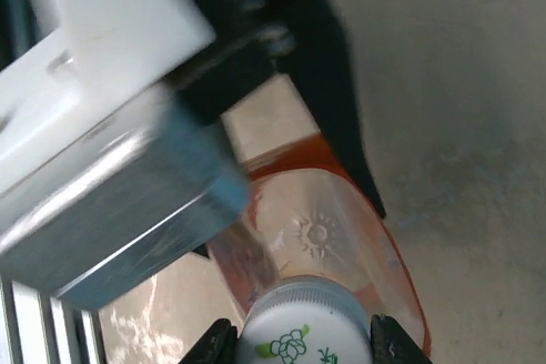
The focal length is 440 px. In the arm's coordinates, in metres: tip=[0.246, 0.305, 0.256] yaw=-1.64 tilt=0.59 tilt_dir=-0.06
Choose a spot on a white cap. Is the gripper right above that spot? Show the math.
White cap: at (304, 357)
Going straight down, the gripper lands at: (305, 339)
Offset right in the picture ≈ 0.000 m
Offset up in the picture ≈ -0.001 m
Picture right, in the arm's axes = (cos(yaw), sin(yaw)) = (cos(-1.64), sin(-1.64)) = (-0.069, -0.998)
Picture up, in the arm's axes = (-sin(yaw), cos(yaw)) = (0.998, -0.069)
Move = offset right · picture right + offset up · picture up = 0.000 · (-0.069, -0.998) + (-0.001) · (0.998, -0.069) = (-0.001, 0.000) m
New position = tip + move = (0.246, 0.305) + (-0.001, 0.000) = (0.245, 0.305) m
Length of the move = √((-0.001)² + 0.000²) = 0.001 m
Lined up (within 0.02 m)? 0.001 < 0.02, so yes
